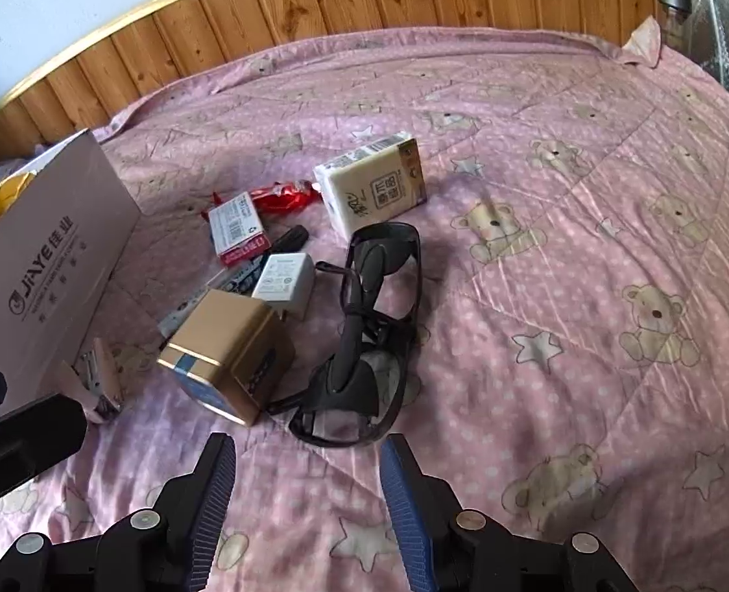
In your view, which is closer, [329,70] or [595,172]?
[595,172]

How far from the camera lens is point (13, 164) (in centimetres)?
55.4

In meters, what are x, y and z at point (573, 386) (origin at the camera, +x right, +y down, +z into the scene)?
(0.109, 0.043, 0.181)

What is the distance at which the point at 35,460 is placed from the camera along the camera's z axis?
0.067 metres

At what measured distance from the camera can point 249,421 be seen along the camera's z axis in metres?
0.192

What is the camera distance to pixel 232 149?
433 mm

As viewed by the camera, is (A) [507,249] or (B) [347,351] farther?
(A) [507,249]

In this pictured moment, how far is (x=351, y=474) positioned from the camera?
0.171 meters

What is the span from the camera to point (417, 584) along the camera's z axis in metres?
0.069

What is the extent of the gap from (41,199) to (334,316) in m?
0.253

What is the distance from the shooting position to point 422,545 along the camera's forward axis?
0.225 feet

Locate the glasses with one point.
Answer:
[360, 358]

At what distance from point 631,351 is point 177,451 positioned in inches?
10.26

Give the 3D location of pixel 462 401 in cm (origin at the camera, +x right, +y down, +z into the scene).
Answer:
(4.9, 5.0, 18.8)

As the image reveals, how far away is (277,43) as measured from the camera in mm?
573

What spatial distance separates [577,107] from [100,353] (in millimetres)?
531

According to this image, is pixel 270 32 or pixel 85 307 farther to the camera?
pixel 270 32

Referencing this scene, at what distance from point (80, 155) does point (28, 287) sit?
0.477 feet
